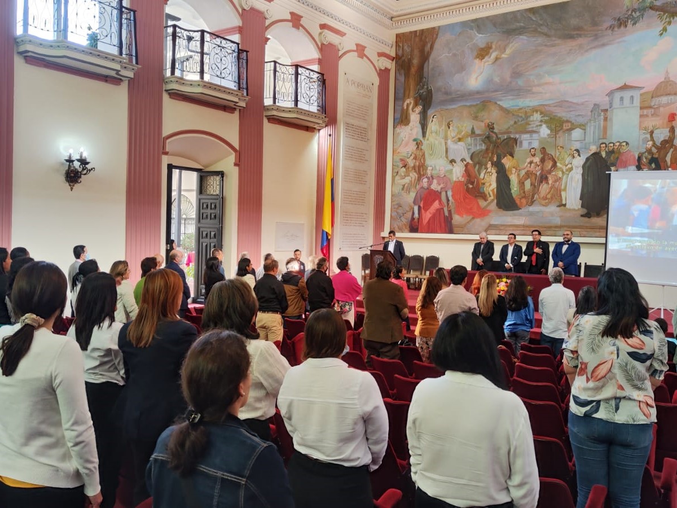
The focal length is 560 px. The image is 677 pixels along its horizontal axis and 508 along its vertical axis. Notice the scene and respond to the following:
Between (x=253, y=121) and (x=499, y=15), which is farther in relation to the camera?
(x=499, y=15)

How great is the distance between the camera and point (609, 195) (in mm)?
10650

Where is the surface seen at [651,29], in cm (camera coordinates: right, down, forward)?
(632, -454, 1165)

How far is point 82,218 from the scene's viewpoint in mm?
8375

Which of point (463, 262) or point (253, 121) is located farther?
point (463, 262)

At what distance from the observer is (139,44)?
901cm

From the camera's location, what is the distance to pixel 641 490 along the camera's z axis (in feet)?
8.87

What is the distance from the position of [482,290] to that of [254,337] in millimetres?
3236

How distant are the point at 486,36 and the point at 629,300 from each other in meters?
12.4

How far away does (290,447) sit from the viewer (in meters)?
2.93

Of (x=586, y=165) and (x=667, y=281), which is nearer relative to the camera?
(x=667, y=281)

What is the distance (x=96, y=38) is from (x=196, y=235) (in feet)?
14.2

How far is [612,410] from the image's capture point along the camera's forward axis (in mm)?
2449

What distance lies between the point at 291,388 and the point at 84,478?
76 centimetres

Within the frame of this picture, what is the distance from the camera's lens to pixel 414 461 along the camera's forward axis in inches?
74.2

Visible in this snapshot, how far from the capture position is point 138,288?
498 centimetres

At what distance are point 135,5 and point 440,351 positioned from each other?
909 centimetres

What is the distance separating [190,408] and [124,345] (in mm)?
1252

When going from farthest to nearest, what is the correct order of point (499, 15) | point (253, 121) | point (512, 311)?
point (499, 15)
point (253, 121)
point (512, 311)

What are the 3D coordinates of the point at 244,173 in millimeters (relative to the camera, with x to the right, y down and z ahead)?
(-1882, -1619, 11091)

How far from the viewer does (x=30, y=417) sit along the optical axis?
1.74m

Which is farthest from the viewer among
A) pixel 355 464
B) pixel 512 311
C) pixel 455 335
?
pixel 512 311

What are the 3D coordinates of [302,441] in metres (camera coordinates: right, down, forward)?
(-0.13, 0.69, 2.06)
